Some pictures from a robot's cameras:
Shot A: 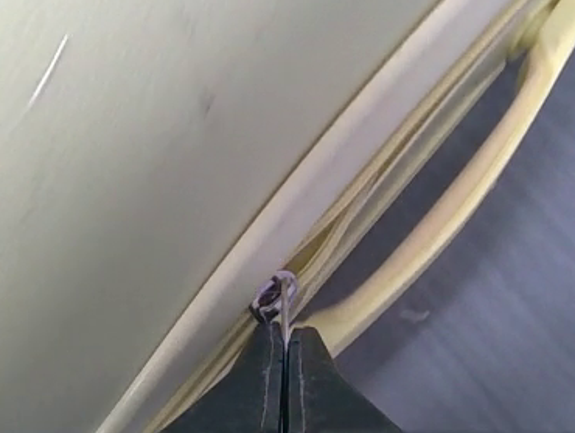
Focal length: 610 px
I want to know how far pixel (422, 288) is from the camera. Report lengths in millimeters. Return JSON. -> {"estimate_mm": 266}
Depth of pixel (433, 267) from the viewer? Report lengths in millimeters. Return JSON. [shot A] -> {"estimate_mm": 269}
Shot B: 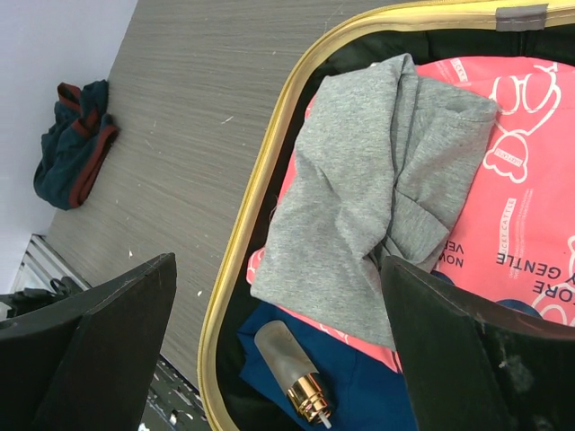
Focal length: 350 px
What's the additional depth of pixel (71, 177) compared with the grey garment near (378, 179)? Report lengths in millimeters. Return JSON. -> {"estimate_mm": 447}
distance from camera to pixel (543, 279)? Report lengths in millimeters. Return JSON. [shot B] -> {"estimate_mm": 204}
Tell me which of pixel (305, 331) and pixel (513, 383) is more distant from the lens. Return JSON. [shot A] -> {"estimate": "pixel (513, 383)"}
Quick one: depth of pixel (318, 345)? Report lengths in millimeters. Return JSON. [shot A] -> {"estimate_mm": 125}
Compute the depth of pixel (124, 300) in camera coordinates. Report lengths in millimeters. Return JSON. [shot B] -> {"estimate_mm": 101}
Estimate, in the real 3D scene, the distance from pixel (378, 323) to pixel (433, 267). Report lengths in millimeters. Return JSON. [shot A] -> {"estimate_mm": 35}
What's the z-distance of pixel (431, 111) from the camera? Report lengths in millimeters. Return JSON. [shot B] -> {"estimate_mm": 246}
